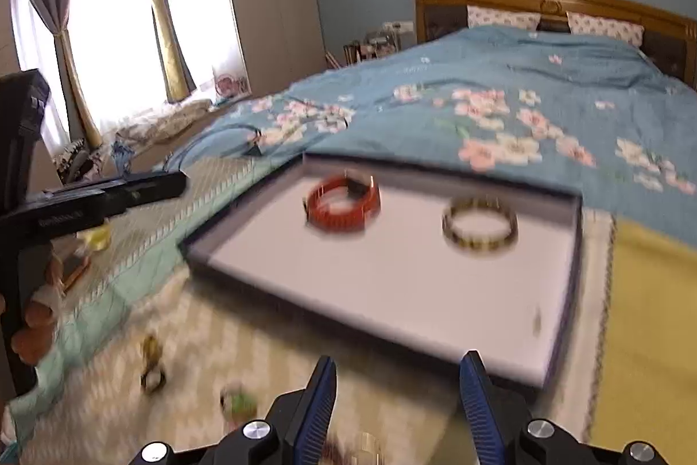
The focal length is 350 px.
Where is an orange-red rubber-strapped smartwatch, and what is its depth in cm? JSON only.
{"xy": [322, 215], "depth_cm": 29.3}
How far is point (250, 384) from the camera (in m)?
0.197
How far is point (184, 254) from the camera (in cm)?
25.9
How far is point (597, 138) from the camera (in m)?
0.649
